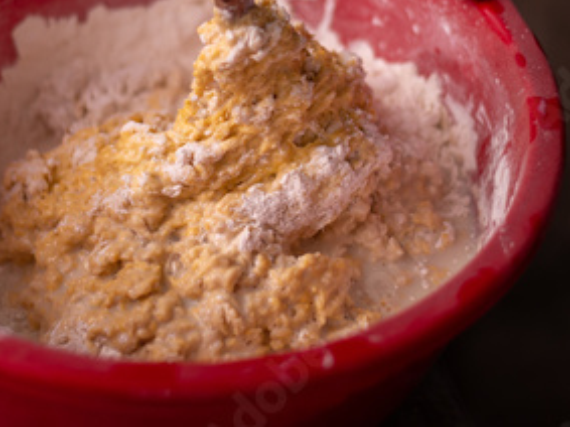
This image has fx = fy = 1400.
Q1. For my lab report, what is the width of the yellow dough at (216, 208)? Answer in centimeters.
A1. About 23.4 cm

Q2. How far from the yellow dough at (216, 208) is the bowl rim at (45, 365)? Answer in centimeters.
A2. About 18.6 cm

Q3. i need the depth for the bowl rim at (45, 365)
Answer in centimeters.
A3. About 66.4 cm

